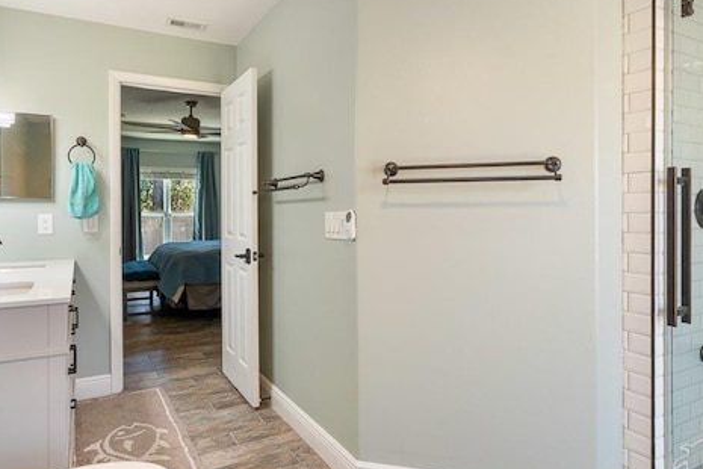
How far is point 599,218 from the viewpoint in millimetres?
1752

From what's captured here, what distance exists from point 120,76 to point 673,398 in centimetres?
342

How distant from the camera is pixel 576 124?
5.62ft

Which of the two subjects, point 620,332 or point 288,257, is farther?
point 288,257

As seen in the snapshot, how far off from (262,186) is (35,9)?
5.77 ft

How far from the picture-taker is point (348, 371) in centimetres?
208

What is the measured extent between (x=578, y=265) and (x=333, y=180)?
3.51 ft

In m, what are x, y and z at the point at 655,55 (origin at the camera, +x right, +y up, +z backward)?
(1.14, 0.68, -1.71)

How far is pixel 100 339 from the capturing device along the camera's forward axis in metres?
2.94

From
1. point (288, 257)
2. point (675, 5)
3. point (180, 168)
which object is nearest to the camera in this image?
point (675, 5)

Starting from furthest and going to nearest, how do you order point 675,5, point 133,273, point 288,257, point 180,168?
point 180,168 > point 133,273 > point 288,257 > point 675,5

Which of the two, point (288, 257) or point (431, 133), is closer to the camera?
point (431, 133)

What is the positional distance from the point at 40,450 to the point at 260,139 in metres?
1.95

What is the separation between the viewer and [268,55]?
2.77 m

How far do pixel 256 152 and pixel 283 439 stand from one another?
1.59 meters

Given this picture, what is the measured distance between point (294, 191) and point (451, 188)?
0.98 metres

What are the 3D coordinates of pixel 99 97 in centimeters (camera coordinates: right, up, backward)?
(-165, 90, -286)

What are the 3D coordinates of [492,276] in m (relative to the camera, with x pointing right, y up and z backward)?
(0.55, -0.16, -1.83)

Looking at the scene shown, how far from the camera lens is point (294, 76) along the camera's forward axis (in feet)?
8.06

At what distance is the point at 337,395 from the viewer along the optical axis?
7.14 feet

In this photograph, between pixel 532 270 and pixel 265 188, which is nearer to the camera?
pixel 532 270

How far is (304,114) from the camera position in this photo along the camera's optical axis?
2359 mm

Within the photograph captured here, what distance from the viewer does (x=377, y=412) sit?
1.99 meters
